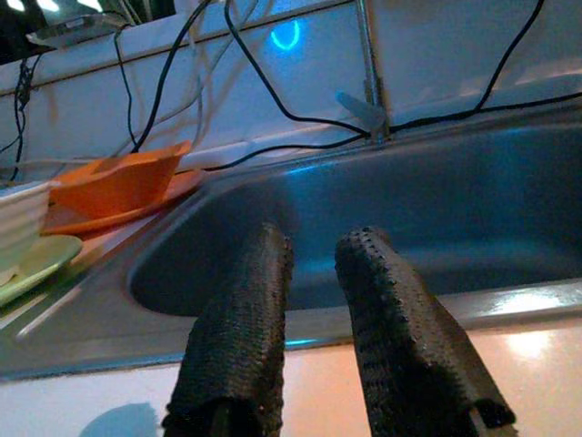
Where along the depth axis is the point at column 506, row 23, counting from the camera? 47.7 cm
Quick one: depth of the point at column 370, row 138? 52.9 cm
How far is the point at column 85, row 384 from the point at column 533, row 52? 61.3 cm
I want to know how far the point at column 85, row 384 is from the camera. 14.7 cm
